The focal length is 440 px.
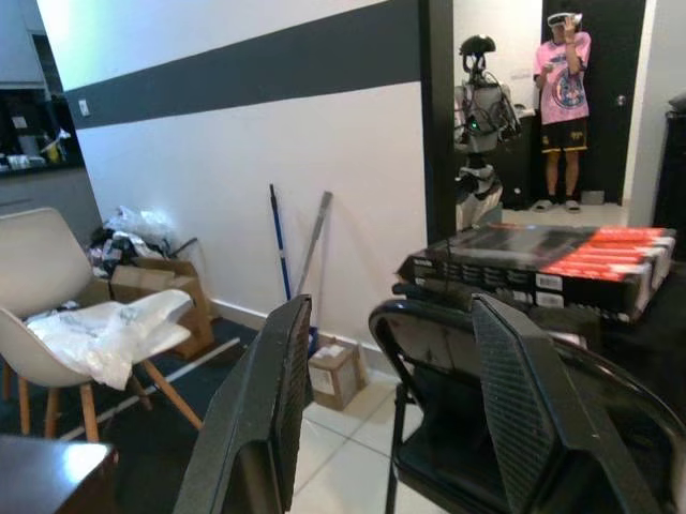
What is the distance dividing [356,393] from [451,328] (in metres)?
0.947

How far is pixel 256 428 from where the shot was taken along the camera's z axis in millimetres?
67

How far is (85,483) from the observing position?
0.403 m

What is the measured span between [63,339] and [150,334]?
19.5cm

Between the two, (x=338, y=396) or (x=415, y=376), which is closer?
(x=415, y=376)

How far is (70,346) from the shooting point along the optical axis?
1.054 metres

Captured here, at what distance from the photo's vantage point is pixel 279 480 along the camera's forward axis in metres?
0.066

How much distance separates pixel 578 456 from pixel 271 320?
7.6 centimetres

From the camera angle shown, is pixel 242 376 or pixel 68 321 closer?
pixel 242 376

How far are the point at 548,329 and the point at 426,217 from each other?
2.562ft

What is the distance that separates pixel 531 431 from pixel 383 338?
2.074ft

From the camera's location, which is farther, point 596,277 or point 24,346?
point 24,346

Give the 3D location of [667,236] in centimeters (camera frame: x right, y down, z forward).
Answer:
(50.3, -2.0, 67.3)

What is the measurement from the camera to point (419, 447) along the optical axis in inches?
30.07

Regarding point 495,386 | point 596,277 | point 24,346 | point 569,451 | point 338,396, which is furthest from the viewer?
point 338,396

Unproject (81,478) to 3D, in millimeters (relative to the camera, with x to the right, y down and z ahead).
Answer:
(-238, 211, 402)

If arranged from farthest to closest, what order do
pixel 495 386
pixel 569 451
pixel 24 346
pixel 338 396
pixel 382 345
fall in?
pixel 338 396 > pixel 24 346 > pixel 382 345 > pixel 495 386 > pixel 569 451

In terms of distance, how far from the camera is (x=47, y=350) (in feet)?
3.325

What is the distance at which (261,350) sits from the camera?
3.40 inches

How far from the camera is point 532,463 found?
73mm

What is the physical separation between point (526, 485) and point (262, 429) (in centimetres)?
4.7

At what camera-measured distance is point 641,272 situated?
533 mm

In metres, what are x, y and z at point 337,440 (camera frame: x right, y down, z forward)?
(-0.012, 0.556, 1.266)
